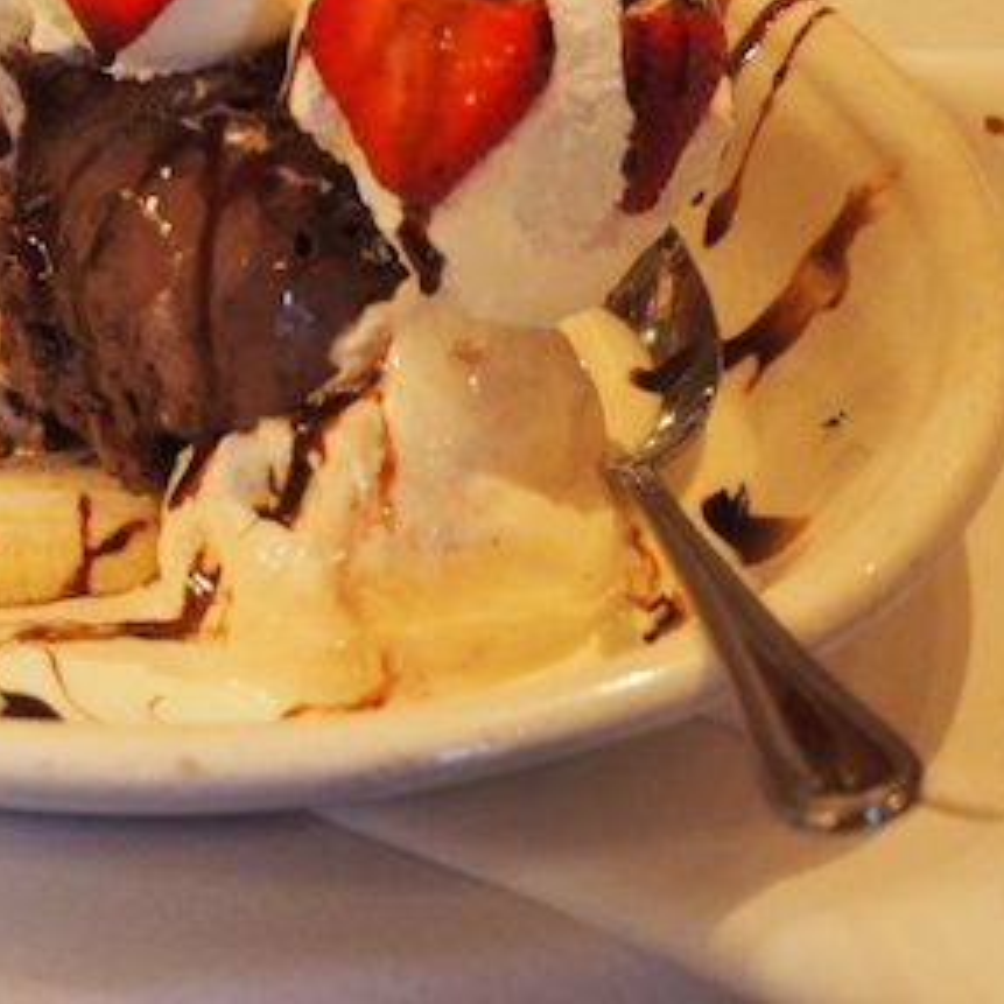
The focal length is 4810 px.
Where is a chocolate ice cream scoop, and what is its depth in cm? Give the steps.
Location: (176, 260)
Endpoints: (148, 484), (201, 75)
Size in the image = sqrt((201 - 148)**2 + (484 - 75)**2) = 412 px
Actual size ~ 6.7 cm
Depth = focal length * actual size / size in the image = 4810 * 6.7 / 412 = 78.2 cm
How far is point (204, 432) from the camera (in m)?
0.786
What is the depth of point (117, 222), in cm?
78.9
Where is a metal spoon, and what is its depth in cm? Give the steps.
Location: (746, 641)
Endpoints: (627, 278), (844, 830)
Size in the image = sqrt((844 - 627)**2 + (830 - 278)**2) = 593 px
Actual size ~ 8.8 cm
Depth = focal length * actual size / size in the image = 4810 * 8.8 / 593 = 71.4 cm
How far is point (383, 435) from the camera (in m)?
0.767
